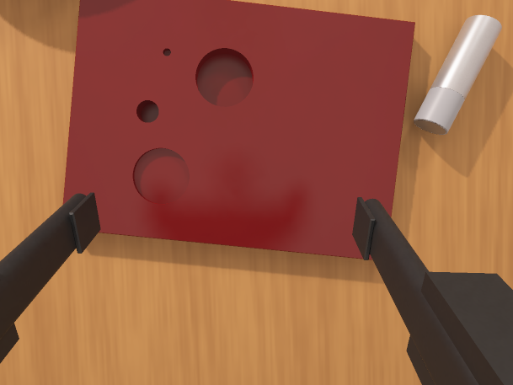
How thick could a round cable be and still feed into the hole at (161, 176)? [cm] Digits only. 3.4
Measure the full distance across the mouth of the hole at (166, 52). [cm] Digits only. 0.5
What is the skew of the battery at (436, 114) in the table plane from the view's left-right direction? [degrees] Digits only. 63
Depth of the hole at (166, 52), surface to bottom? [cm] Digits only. 0.4
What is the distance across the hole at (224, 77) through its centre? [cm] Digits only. 3.5
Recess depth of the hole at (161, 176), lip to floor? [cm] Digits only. 0.3
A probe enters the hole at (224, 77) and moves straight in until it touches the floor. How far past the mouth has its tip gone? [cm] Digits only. 1.0
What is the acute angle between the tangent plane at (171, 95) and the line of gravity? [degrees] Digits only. 90
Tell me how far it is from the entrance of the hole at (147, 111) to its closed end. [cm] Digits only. 1.2
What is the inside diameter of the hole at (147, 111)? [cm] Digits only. 1.4
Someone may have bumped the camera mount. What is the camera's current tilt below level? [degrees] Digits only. 86
